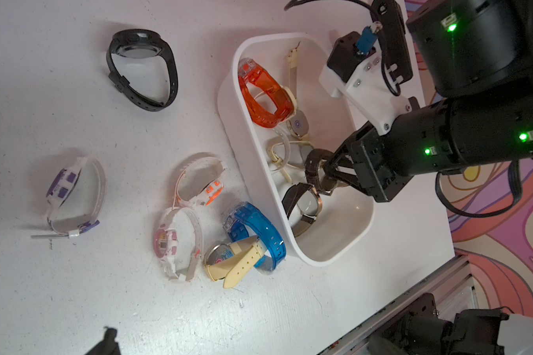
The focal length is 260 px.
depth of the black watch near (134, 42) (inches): 9.4
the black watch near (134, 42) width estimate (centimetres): 6.7
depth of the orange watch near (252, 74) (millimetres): 304
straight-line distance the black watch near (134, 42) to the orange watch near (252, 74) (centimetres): 12.8
